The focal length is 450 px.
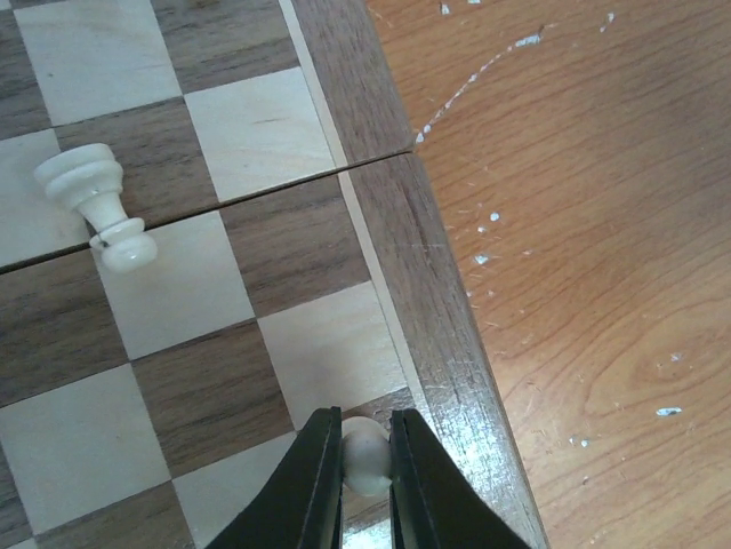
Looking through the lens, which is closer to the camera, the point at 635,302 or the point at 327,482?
the point at 327,482

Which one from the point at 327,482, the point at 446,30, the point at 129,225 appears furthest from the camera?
the point at 446,30

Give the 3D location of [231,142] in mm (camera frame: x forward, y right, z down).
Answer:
(111, -33, -33)

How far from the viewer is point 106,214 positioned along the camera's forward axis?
9.8 centimetres

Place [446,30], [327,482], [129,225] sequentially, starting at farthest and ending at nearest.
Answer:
[446,30] → [129,225] → [327,482]

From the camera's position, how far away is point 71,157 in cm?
9.6

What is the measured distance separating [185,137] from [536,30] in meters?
0.129

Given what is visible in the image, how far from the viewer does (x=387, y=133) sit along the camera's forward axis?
119 millimetres

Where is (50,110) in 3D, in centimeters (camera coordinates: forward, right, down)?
(10.4, -7.3, -3.9)

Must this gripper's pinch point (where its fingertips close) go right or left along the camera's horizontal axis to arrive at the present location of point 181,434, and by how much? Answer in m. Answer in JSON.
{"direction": "left", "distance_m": 0.044}

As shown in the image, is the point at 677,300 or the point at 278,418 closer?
the point at 278,418

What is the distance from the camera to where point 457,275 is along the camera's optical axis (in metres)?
0.121

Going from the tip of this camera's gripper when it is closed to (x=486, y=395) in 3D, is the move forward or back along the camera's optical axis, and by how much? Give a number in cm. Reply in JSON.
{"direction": "forward", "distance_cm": 2.5}

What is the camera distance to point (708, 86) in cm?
17.1

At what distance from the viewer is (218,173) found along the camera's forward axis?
11.0 centimetres

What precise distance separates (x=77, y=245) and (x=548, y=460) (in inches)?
6.04

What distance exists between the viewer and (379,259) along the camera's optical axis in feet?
0.382

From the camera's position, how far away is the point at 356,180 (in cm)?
11.7

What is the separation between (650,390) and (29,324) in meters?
0.190

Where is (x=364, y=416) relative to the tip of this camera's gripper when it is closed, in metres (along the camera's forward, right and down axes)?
(0.018, -0.001, 0.001)

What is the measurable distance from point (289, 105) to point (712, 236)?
0.162 meters

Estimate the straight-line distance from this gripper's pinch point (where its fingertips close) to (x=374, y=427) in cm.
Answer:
0.8

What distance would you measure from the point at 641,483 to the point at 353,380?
11.8cm

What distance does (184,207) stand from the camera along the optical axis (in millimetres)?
108

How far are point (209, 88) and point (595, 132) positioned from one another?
132 millimetres

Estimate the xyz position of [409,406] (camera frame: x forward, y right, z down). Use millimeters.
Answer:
(116, 12, 34)

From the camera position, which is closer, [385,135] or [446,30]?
[385,135]
